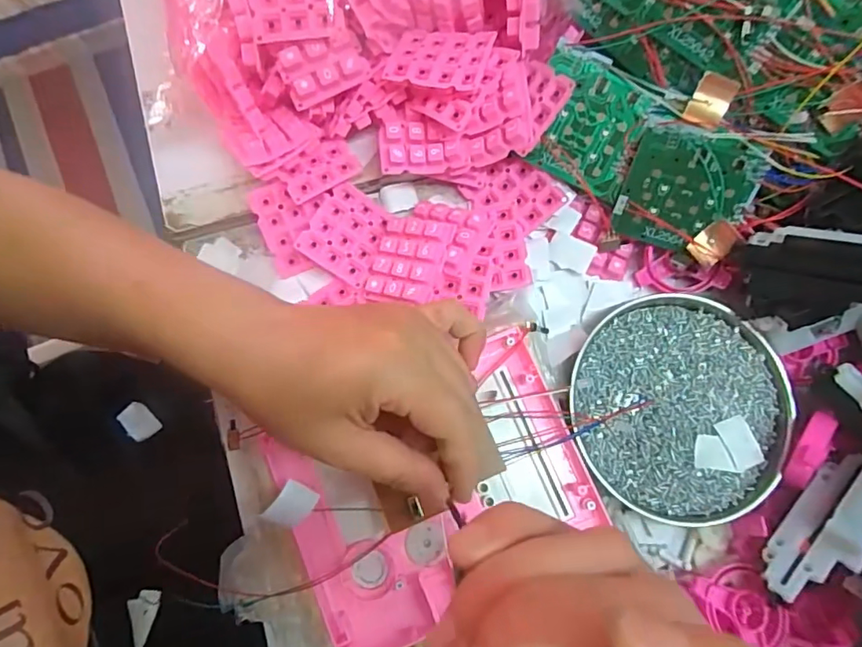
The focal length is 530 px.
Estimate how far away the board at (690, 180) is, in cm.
33.1
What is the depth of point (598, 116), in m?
0.338
